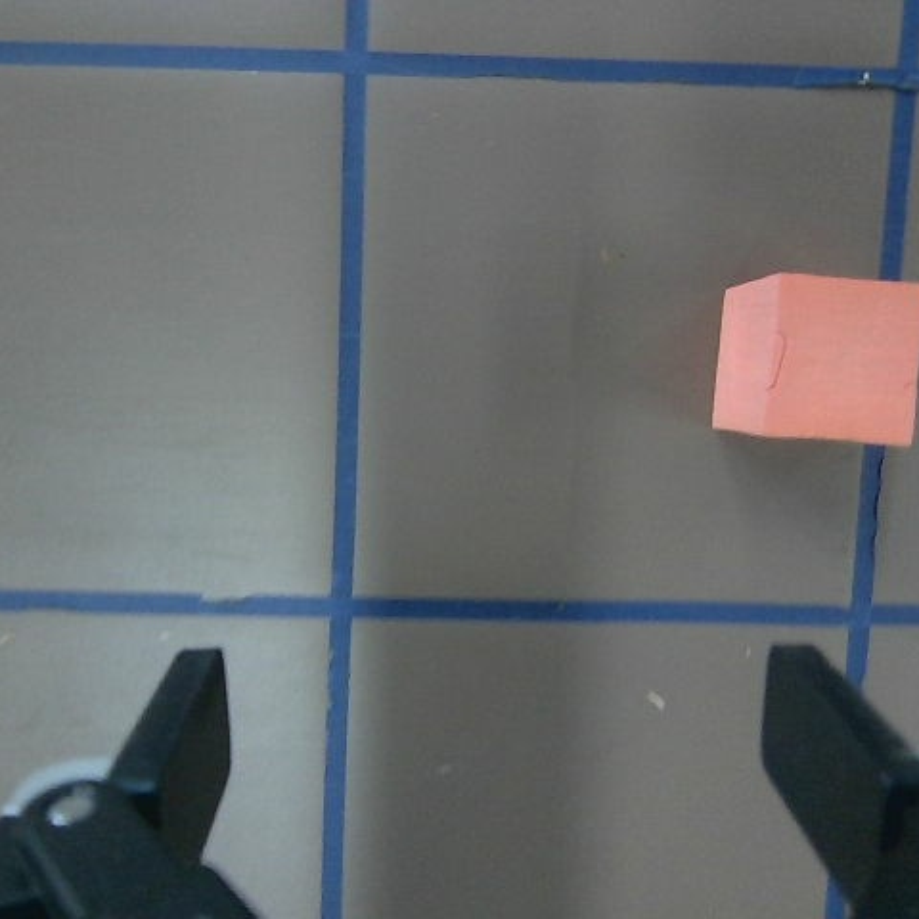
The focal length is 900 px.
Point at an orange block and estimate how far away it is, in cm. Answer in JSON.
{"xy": [820, 353], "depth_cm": 34.3}
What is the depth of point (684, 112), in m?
0.39
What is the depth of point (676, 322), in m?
0.40
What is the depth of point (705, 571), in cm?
41.0
